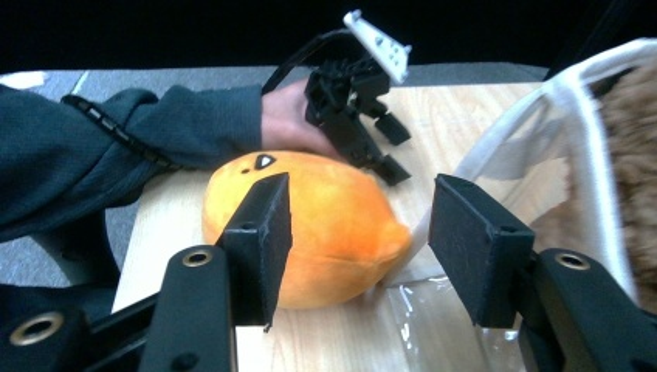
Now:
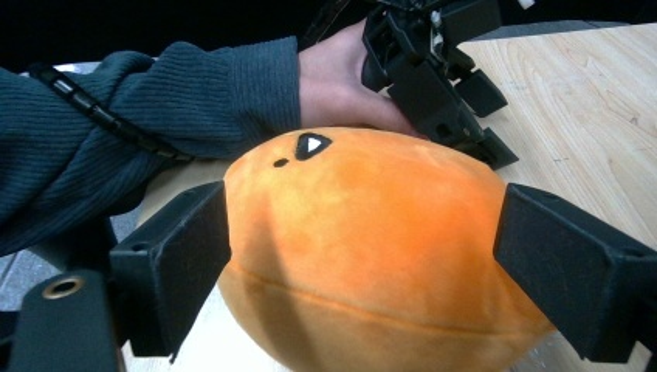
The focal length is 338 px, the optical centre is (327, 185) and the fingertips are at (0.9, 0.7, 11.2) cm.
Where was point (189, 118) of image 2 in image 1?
[183, 139]
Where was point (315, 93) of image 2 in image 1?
[272, 126]
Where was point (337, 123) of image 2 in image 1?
[286, 146]
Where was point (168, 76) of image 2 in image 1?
[169, 110]
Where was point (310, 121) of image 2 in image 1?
[268, 145]
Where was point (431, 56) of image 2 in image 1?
[347, 107]
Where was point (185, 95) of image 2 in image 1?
[180, 123]
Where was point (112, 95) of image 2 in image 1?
[127, 120]
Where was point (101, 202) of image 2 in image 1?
[113, 196]
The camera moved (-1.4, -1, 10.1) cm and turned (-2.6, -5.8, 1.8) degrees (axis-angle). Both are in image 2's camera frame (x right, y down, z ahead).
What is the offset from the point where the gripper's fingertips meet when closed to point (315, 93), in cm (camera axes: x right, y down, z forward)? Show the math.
Match in image 1: (272, 126)
Lens distortion: small
Without the rotation = (272, 126) rotated by (2.6, 5.8, -1.8) degrees = (304, 112)
Disparity in y = 112 - 93 = 19 px
Pixels from centre = 112 - 185 = -73 px
Depth = (focal length · move down - pixels from centre · move ahead) / disparity = (338 · (-1) - (-73) · 10.1) / 19 = (-338 - (-737.3)) / 19 = 399.3 / 19 = 21.0 cm
Right of the camera = (x - centre x) · depth / focal length = (315 - 327) · 21.0 / 338 = -0.7 cm
Down from the camera = (y - centre y) · depth / focal length = (93 - 185) · 21.0 / 338 = -5.7 cm
Offset = (right, down, depth) - fingertips = (-0.7, -5.7, 21.0) - (0.9, 0.7, 11.2) = (-1.6, -6.4, 9.8) cm
Would the fingertips close on that exact spot? no
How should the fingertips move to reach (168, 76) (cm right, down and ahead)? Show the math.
Match in image 1: (169, 110)
Lens distortion: small
Without the rotation = (169, 110) rotated by (2.6, 5.8, -1.8) degrees = (205, 102)
Disparity in x = 205 - 168 = 37 px
Pixels from centre = 205 - 327 = -122 px
Depth = (focal length · move right - pixels from centre · move ahead) / disparity = (338 · (-1.4) - (-122) · 10.1) / 37 = (-473.2 - (-1232.2)) / 37 = 759 / 37 = 20.5 cm
Right of the camera ≈ -9.8 cm
Down from the camera ≈ -6.6 cm
Offset = (right, down, depth) - fingertips = (-9.8, -6.6, 20.5) - (0.9, 0.7, 11.2) = (-10.7, -7.3, 9.3) cm
Would the fingertips close on that exact spot? no
